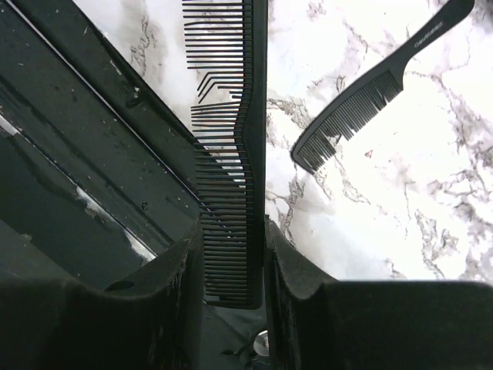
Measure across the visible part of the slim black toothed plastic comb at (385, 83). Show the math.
Real size ≈ 3.3 cm
Edge pixels: (372, 68), (397, 95)
Size in the image = √((397 − 372)² + (95 − 68)²) = 37 px
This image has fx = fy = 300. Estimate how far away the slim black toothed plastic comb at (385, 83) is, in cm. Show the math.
Depth = focal length × real size / size in the image = 300 × 3.3 / 37 = 26.8 cm
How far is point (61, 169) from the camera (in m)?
0.24
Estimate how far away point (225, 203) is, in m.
0.13
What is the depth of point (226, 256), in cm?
14.5
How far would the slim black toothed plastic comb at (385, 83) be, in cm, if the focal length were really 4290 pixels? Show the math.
Depth = focal length × real size / size in the image = 4290 × 3.3 / 37 = 382.6 cm
